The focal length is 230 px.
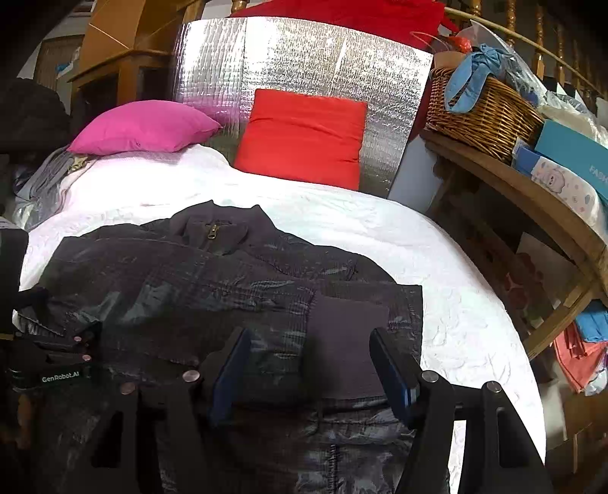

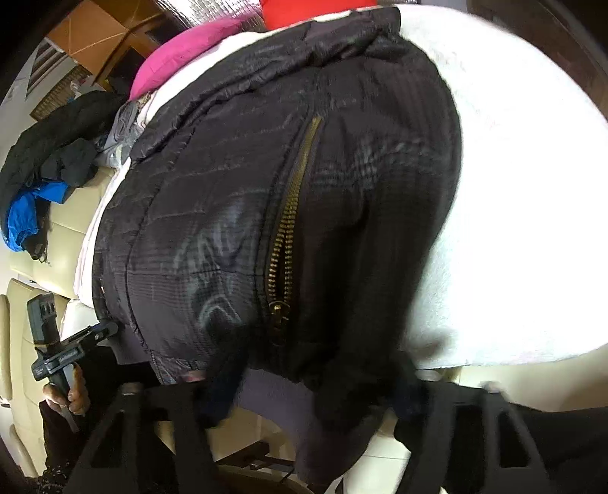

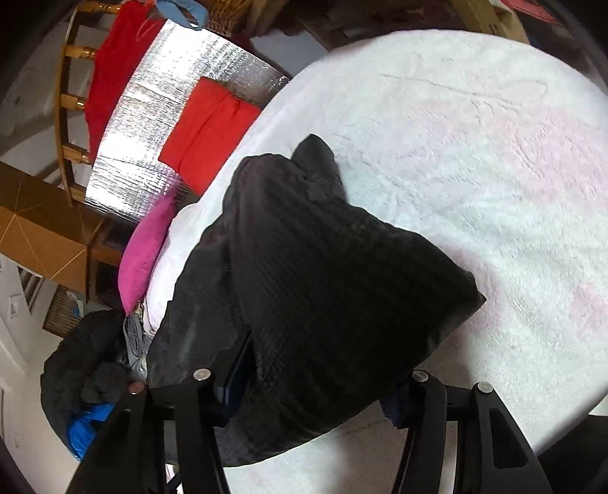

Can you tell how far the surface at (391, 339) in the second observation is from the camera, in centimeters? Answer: ~8.7 cm.
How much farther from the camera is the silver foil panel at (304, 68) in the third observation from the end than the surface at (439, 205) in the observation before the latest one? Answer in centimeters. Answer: 52.1 cm.
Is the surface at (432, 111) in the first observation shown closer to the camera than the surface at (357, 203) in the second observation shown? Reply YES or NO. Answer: NO.
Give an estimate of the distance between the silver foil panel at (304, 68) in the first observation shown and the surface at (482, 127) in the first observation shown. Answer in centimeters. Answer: ~61.5 cm.
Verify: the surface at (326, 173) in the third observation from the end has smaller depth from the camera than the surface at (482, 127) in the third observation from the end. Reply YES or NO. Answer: NO.
